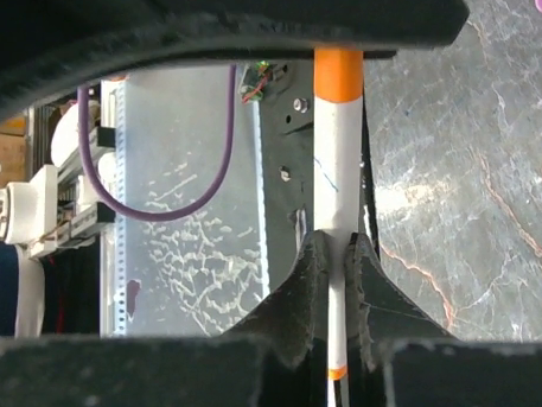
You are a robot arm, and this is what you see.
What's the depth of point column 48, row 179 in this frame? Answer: 95.6 cm from the camera.
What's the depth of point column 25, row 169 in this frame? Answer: 332.6 cm from the camera.
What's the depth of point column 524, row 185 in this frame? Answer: 22.6 cm from the camera.
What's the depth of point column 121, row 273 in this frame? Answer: 71.5 cm from the camera.
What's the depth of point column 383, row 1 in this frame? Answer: 10.5 cm from the camera.
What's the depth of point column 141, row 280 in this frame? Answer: 64.6 cm from the camera.
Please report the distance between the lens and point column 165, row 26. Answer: Maybe 7.8 cm.
